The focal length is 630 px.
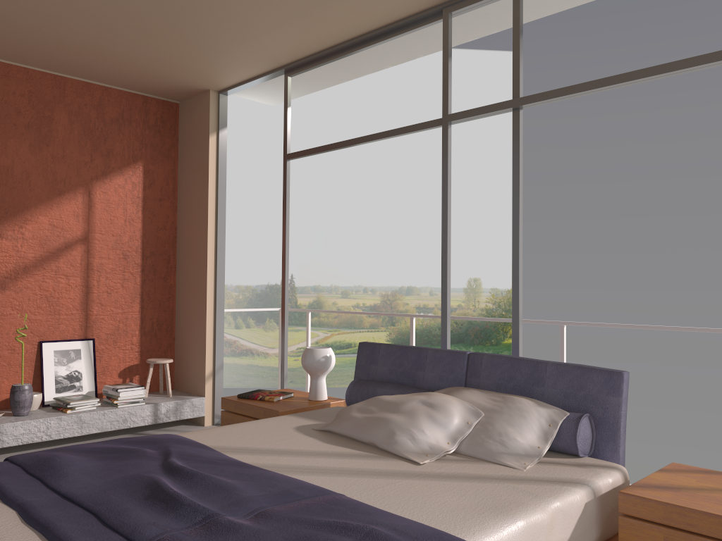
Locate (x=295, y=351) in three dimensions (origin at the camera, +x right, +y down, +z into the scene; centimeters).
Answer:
(-237, 295, 2269)

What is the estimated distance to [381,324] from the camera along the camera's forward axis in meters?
23.0

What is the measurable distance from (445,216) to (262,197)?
19291 mm

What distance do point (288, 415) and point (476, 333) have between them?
20384 mm

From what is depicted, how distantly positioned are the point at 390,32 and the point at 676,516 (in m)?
3.55

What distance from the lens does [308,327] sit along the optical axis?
20.1 feet

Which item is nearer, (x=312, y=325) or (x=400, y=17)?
(x=400, y=17)

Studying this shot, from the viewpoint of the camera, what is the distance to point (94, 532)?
1.81 meters

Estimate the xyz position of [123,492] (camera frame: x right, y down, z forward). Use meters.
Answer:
(-0.80, 0.75, 2.11)

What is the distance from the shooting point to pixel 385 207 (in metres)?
23.1

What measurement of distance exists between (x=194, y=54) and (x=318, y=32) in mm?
1115

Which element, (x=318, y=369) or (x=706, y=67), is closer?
(x=706, y=67)

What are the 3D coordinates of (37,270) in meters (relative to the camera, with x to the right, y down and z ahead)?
(-2.76, 0.00, 5.34)

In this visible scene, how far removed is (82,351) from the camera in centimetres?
556

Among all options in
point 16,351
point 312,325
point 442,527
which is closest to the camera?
point 442,527

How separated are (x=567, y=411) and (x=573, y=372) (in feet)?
0.71

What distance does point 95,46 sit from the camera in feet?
16.0

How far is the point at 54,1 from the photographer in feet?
13.4

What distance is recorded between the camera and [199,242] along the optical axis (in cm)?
596

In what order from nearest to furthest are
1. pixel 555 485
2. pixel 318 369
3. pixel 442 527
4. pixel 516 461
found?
pixel 442 527, pixel 555 485, pixel 516 461, pixel 318 369

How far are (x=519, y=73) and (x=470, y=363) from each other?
174 cm

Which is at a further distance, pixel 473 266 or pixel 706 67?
pixel 473 266

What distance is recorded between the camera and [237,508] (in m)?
1.97
